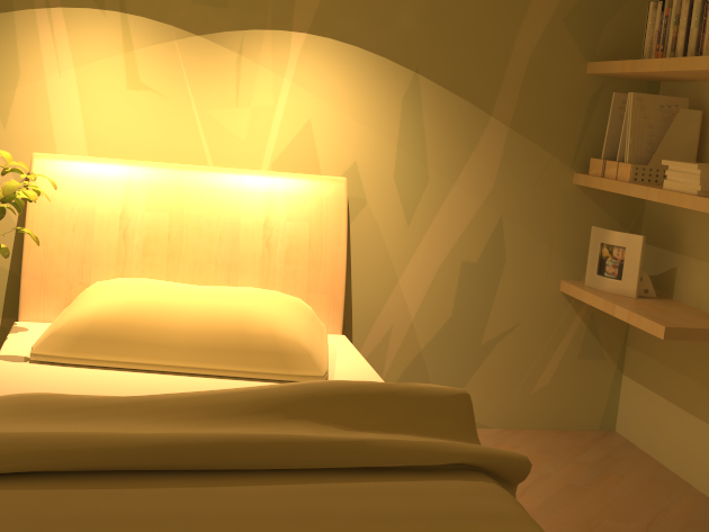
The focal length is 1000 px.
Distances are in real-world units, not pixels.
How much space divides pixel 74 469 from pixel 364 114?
1909 mm

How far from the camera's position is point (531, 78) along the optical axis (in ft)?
11.6

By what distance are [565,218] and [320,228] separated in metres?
0.95

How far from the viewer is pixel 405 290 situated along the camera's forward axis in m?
3.56

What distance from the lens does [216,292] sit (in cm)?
291

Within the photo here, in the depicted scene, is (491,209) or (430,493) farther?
(491,209)

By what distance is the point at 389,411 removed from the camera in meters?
2.24

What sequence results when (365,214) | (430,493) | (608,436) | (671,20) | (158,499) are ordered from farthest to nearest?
(608,436)
(365,214)
(671,20)
(430,493)
(158,499)

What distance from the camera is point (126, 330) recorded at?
8.81 feet

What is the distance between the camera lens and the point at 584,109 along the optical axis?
3.59 meters

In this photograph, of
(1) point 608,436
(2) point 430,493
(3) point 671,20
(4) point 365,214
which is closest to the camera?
(2) point 430,493

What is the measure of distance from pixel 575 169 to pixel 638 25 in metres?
0.57

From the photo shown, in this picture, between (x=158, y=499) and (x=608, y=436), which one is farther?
(x=608, y=436)

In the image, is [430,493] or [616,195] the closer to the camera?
[430,493]

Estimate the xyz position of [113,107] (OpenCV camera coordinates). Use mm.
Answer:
(-783, -516, 3240)

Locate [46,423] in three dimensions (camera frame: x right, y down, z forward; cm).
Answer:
(-63, 32, 208)

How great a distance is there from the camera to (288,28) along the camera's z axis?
3.32 meters

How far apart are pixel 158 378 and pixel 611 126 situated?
5.98 feet

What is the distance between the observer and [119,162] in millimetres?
3218

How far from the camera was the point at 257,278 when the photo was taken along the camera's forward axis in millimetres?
3250

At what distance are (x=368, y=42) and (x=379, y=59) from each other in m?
0.07

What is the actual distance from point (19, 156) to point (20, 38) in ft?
1.22

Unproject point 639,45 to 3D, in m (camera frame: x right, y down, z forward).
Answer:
(1.04, -0.80, 3.59)
